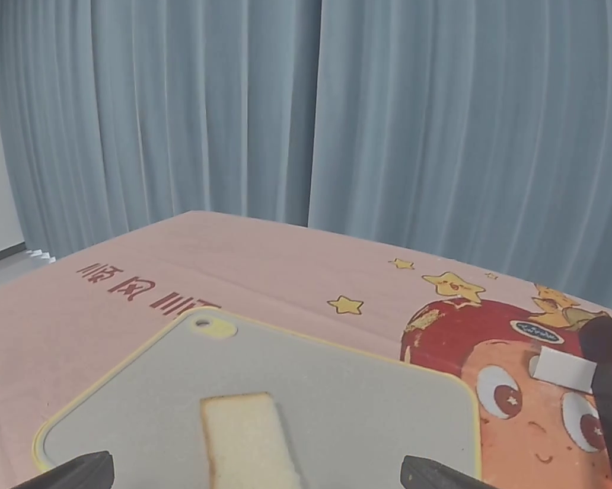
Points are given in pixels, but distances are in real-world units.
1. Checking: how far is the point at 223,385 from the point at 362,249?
335 millimeters
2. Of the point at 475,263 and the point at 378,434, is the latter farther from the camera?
no
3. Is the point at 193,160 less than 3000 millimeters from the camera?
yes
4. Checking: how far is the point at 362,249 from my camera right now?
481 millimeters
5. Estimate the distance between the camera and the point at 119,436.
139 millimeters
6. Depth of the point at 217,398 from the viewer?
169 millimeters
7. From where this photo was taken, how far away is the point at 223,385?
192 millimeters
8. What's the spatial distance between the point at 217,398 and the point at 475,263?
945 millimeters
